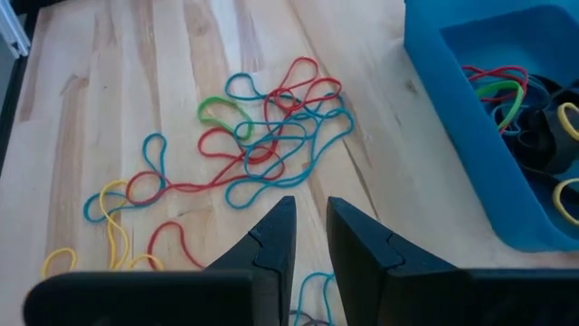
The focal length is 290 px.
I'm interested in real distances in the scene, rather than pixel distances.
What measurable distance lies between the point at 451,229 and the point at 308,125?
152 mm

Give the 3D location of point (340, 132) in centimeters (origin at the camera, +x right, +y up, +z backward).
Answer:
(5.0, 2.7, -28.0)

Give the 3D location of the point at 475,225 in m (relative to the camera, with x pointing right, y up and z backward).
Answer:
(0.144, -0.049, -0.225)

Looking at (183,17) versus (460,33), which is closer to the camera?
(460,33)

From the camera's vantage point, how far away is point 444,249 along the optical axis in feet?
0.724

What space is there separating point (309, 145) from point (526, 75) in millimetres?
190

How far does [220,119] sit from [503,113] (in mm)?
257

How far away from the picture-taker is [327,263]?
0.751ft

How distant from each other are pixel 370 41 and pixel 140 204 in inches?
11.56

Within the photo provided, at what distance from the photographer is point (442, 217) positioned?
0.231 m

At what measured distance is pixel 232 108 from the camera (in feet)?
1.027

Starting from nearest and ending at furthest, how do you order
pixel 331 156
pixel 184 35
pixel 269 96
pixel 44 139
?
pixel 331 156
pixel 269 96
pixel 44 139
pixel 184 35

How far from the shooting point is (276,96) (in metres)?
0.310

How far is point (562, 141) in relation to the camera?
212 millimetres

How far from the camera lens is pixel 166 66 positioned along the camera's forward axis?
14.18 inches

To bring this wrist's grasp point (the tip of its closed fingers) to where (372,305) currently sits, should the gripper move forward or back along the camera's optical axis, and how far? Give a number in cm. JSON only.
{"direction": "back", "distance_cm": 4.2}

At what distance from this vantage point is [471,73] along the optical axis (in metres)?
0.283

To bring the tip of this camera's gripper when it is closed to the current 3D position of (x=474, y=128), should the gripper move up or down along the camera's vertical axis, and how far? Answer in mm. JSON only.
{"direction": "up", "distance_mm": 42}

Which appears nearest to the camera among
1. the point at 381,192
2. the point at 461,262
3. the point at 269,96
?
the point at 461,262

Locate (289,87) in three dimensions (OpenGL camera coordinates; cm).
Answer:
(0.1, 7.9, -31.4)

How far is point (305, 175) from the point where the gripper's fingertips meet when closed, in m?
0.156

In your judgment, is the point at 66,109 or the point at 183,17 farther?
the point at 183,17

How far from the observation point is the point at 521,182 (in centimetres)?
17.0

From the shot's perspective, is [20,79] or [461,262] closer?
[461,262]

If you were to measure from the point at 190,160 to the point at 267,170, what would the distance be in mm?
81

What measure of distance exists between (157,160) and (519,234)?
0.306 meters

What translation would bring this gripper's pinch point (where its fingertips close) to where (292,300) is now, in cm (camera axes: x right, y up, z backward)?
(-0.7, -8.6, -11.2)
